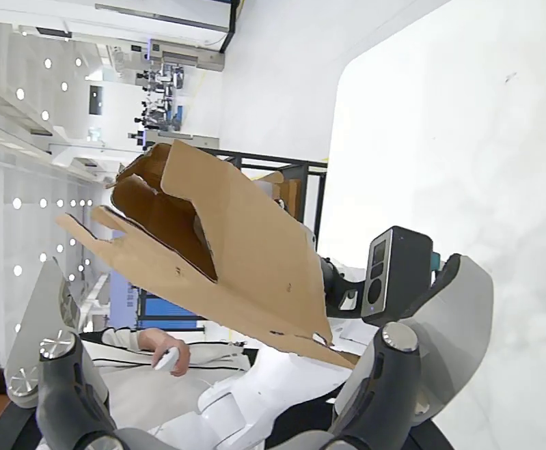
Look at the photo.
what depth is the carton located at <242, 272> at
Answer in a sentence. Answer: The carton located at <242, 272> has a depth from the camera of 18.3 cm.
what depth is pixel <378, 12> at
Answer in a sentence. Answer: Pixel <378, 12> has a depth from the camera of 178.7 cm.
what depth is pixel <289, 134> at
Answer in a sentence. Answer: Pixel <289, 134> has a depth from the camera of 274.6 cm.
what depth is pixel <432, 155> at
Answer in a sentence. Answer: Pixel <432, 155> has a depth from the camera of 49.9 cm.
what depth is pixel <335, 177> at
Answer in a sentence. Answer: Pixel <335, 177> has a depth from the camera of 74.7 cm.
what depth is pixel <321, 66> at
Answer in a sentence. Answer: Pixel <321, 66> has a depth from the camera of 231.3 cm.
